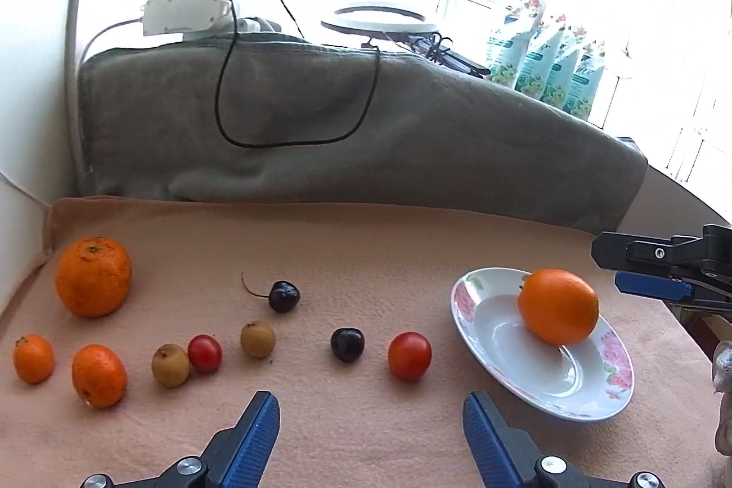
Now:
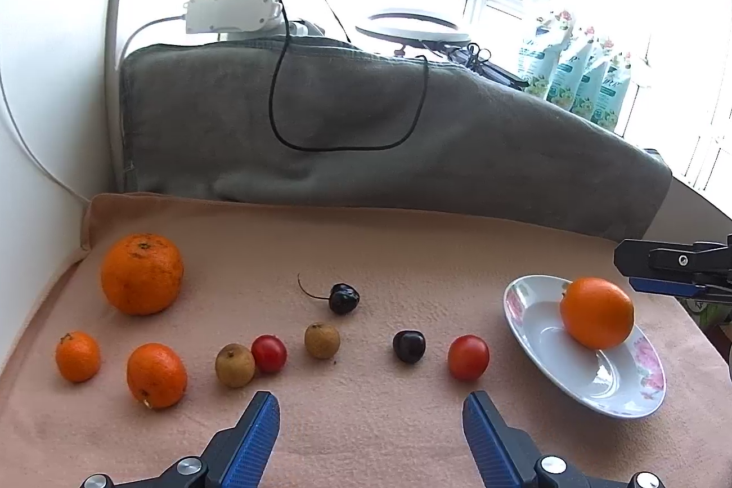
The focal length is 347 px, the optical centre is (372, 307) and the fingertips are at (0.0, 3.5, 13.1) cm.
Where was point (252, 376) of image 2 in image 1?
[187, 376]
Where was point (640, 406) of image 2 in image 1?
[602, 406]
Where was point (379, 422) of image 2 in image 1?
[309, 423]
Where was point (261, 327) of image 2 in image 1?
[201, 326]
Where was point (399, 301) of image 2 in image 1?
[343, 297]
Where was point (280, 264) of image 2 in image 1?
[226, 263]
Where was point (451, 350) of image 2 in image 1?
[391, 348]
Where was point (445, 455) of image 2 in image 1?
[377, 459]
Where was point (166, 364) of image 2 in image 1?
[104, 364]
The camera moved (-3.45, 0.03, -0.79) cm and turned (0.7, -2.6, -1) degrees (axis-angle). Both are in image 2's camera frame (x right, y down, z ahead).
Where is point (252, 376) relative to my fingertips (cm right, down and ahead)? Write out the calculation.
Match in image 1: (187, 376)
Lens distortion: too large to triangulate
Estimated depth ≈ 21.1 cm
Right of the camera ≈ -7.7 cm
Down from the camera ≈ 4.5 cm
Offset = (right, down, depth) − fingertips = (-7.7, 4.5, 21.1) − (0.0, 3.5, 13.1) = (-7.7, 1.0, 8.0) cm
Between the fingers? no
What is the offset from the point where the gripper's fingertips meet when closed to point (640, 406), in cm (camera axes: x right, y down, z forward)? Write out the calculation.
Match in image 1: (602, 406)
Lens distortion: too large to triangulate
Estimated depth ≈ 20.8 cm
Right of the camera ≈ 21.4 cm
Down from the camera ≈ 7.9 cm
Offset = (right, down, depth) − fingertips = (21.4, 7.9, 20.8) − (0.0, 3.5, 13.1) = (21.4, 4.4, 7.7) cm
Between the fingers? no
